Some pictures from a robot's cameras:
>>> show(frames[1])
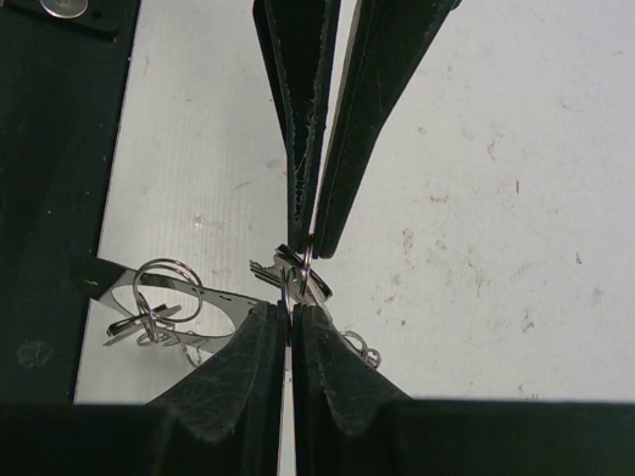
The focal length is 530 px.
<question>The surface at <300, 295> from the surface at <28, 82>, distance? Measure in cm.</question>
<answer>26.7</answer>
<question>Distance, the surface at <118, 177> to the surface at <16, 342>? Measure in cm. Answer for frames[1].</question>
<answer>11.6</answer>
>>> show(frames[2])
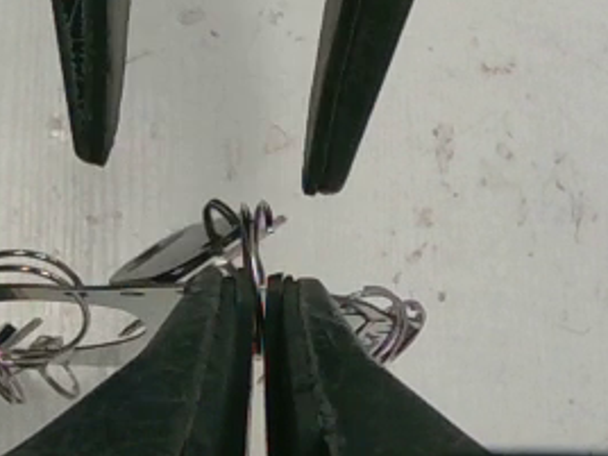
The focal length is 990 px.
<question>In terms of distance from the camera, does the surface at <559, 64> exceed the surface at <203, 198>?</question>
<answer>yes</answer>
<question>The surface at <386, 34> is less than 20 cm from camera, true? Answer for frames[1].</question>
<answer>yes</answer>
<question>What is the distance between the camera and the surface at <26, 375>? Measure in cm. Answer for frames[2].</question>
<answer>33.4</answer>
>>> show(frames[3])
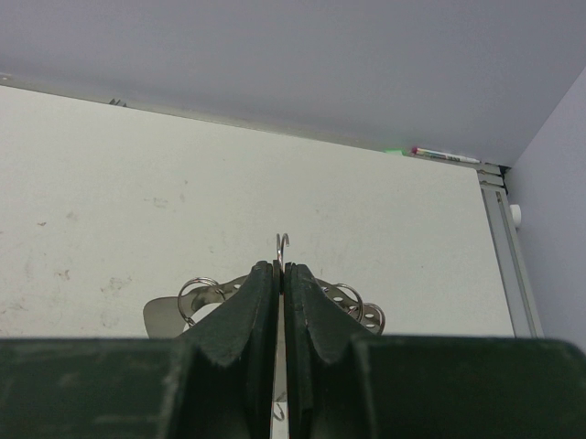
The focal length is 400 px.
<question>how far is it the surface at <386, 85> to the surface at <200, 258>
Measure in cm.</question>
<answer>41.6</answer>
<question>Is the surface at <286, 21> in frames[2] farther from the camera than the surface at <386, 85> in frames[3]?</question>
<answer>no</answer>
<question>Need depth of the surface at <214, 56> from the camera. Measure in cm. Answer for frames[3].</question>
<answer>66.6</answer>
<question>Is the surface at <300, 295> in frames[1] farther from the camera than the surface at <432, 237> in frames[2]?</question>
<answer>no</answer>
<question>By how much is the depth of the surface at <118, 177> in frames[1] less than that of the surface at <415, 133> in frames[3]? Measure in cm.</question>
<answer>39.7</answer>
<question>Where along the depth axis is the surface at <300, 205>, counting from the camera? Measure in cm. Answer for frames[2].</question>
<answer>39.2</answer>
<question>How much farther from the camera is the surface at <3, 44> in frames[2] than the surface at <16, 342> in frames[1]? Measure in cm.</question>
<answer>6.5</answer>
